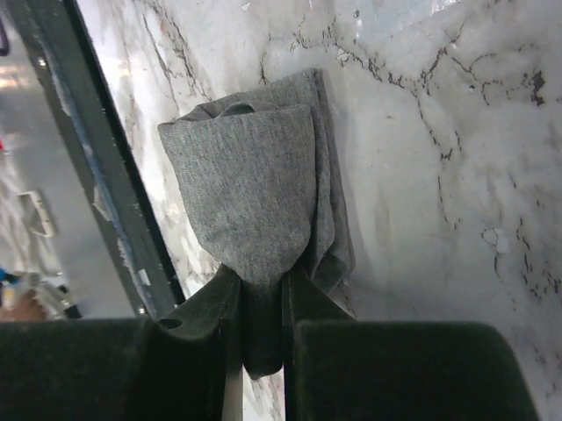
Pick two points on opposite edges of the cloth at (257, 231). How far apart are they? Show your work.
True size ≈ 5.0 cm
Endpoints: (206, 249), (343, 201)
Size in pixels = √((343 − 206)² + (249 − 201)²) = 145 px
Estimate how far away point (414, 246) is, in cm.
10.8
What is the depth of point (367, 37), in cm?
9.5
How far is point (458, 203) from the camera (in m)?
0.093
